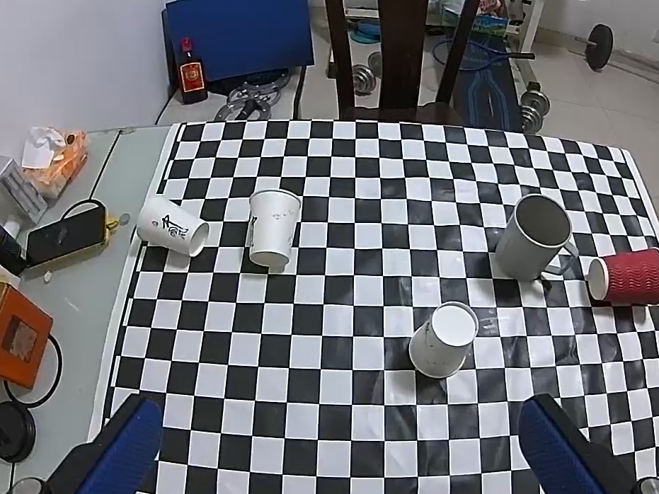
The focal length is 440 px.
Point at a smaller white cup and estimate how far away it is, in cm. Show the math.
Position in the image: (277, 209)
Opposite edges: (273, 268), (276, 189)
Apparent size = √((276 − 273)² + (268 − 189)²) = 79 px
Physical size ≈ 10.2 cm
Depth = focal length × physical size / apparent size = 440 × 10.2 / 79 = 56.8 cm
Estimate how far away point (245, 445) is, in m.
0.46
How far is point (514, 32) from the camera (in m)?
1.90
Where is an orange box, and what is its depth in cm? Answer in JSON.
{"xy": [1, 331], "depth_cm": 42.4}
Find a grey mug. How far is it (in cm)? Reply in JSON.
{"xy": [524, 260], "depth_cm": 52.3}
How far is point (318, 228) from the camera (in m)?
0.61
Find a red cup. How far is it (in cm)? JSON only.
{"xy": [635, 277], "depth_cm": 49.0}
